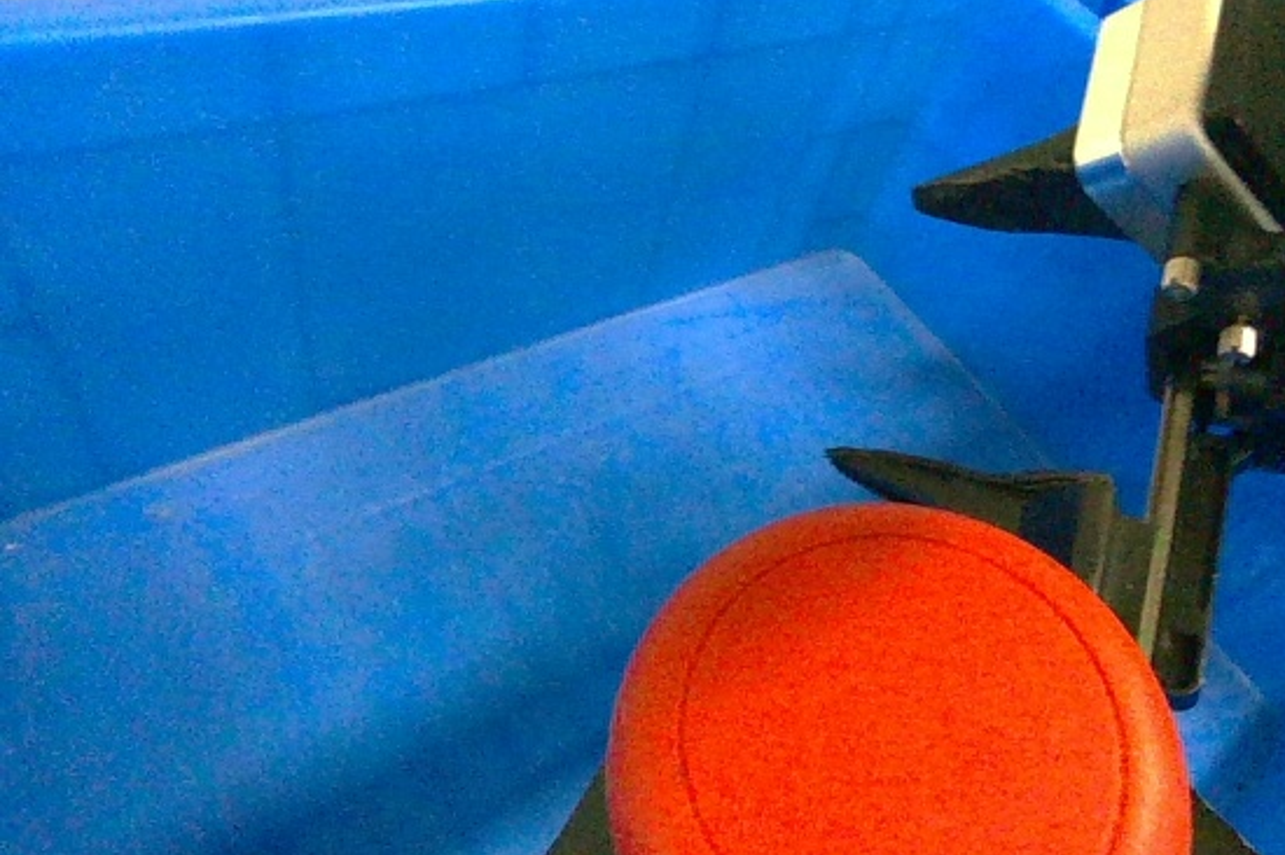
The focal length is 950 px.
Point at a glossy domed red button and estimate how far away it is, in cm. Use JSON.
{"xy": [900, 748], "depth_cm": 6.2}
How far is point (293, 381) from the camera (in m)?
0.32
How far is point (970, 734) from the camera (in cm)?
6.3
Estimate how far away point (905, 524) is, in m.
0.07
